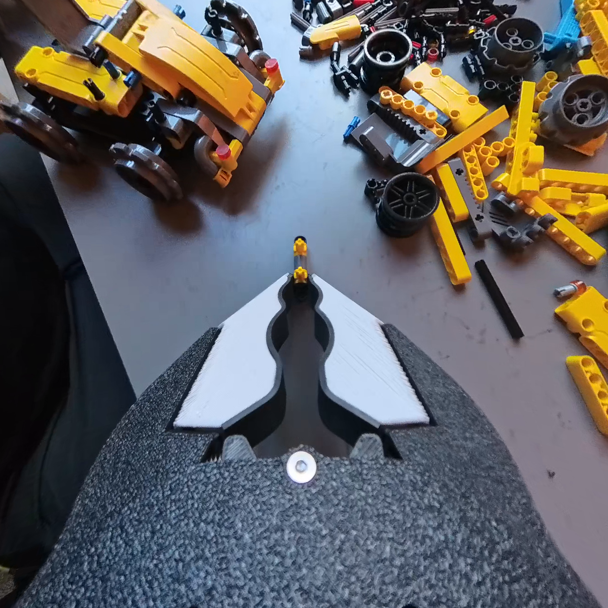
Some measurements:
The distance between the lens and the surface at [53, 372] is 24.2 cm.
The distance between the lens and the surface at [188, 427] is 6.3 cm.
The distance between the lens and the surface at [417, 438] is 6.1 cm.
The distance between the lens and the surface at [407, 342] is 9.0 cm.
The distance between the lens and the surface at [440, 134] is 16.6 cm.
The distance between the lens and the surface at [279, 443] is 13.6 cm.
